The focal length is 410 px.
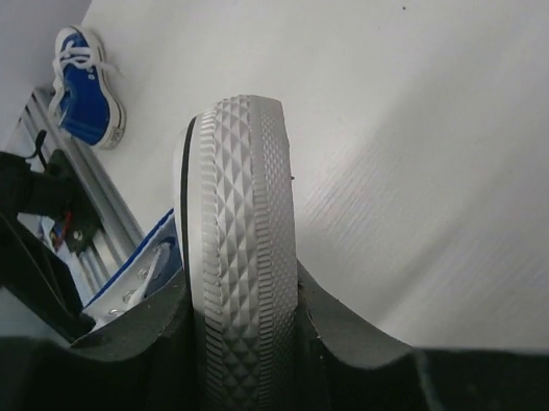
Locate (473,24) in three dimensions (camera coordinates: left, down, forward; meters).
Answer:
(-0.139, -0.127, 0.291)

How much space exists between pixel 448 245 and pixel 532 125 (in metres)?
0.090

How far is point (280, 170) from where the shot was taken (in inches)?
4.06

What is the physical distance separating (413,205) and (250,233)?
22.8 cm

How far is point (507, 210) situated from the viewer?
26.0 centimetres

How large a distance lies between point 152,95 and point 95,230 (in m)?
0.197

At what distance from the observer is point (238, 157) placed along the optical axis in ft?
0.326

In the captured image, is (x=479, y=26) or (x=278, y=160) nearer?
(x=278, y=160)

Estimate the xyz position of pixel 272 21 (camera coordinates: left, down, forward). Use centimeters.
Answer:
(0.2, -18.5, 40.9)

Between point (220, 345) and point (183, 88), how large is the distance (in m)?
0.432

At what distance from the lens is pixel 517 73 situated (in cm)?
26.9

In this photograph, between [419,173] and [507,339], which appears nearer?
[507,339]

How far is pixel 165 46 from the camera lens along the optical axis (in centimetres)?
51.8

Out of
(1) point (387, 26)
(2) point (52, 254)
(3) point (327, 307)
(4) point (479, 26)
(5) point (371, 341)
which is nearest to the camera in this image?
(5) point (371, 341)

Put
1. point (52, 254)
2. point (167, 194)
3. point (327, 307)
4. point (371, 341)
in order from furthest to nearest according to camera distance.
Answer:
point (167, 194)
point (52, 254)
point (327, 307)
point (371, 341)

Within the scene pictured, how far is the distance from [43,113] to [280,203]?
767mm

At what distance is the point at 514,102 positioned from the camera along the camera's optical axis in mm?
268

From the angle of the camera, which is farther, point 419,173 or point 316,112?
point 316,112

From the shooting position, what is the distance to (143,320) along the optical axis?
0.083 metres

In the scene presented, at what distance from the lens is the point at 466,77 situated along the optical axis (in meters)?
0.288

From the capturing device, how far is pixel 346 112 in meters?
0.341

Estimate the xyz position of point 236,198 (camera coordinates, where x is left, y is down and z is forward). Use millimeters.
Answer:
(9, -2, 95)

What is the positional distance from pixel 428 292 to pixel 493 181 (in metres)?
0.084
